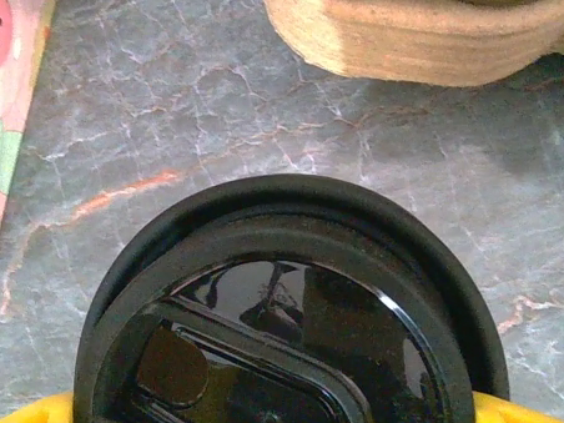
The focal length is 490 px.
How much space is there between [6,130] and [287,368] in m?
0.19

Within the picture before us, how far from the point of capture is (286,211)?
92mm

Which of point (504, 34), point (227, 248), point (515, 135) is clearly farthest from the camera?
point (515, 135)

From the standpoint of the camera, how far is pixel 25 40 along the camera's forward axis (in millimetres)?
217

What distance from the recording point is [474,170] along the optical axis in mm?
201

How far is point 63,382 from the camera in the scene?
0.680 ft

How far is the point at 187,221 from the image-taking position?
94 mm

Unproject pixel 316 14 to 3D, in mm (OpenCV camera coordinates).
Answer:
(10, -56, 143)

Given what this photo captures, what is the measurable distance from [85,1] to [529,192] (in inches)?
8.36

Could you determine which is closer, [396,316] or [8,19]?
[396,316]

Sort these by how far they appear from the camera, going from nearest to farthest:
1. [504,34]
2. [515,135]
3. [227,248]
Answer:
[227,248] < [504,34] < [515,135]

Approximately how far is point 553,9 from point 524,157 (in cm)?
8.5

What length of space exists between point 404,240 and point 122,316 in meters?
0.05

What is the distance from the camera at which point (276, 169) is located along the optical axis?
209 mm

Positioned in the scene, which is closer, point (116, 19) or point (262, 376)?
point (262, 376)

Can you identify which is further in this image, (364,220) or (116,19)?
(116,19)

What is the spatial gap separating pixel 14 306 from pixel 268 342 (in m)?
0.18

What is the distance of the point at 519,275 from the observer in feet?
0.64

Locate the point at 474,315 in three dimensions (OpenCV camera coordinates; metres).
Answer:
(0.036, 0.020, 0.091)

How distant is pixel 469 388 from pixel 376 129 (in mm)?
145

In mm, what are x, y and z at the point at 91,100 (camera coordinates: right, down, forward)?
(-86, -50, 222)

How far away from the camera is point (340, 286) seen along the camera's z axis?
80 millimetres

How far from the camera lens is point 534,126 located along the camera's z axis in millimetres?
201
